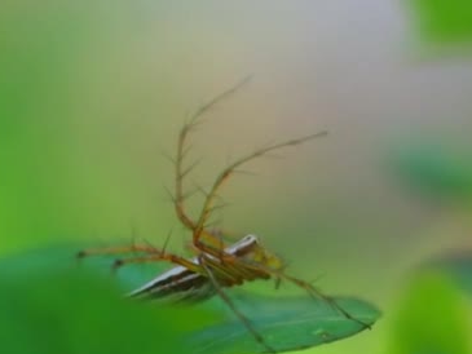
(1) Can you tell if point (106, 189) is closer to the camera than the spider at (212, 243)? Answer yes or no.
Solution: no
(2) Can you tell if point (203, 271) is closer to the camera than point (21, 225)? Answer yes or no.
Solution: yes
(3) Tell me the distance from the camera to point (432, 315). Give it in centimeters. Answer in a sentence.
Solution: I'd estimate 9.3 centimetres.
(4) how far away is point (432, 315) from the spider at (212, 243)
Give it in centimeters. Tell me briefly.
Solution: Roughly 1.5 centimetres in a straight line.
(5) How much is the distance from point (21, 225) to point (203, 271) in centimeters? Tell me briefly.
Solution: About 2.7 centimetres apart.
